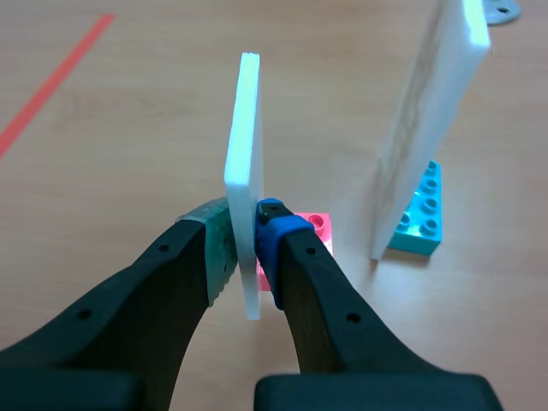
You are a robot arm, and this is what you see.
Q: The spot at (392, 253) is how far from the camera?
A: 9 inches
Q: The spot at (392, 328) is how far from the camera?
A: 8 inches
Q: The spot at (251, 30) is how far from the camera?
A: 16 inches
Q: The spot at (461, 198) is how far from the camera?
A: 9 inches
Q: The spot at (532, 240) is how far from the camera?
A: 9 inches
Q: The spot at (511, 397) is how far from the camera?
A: 7 inches
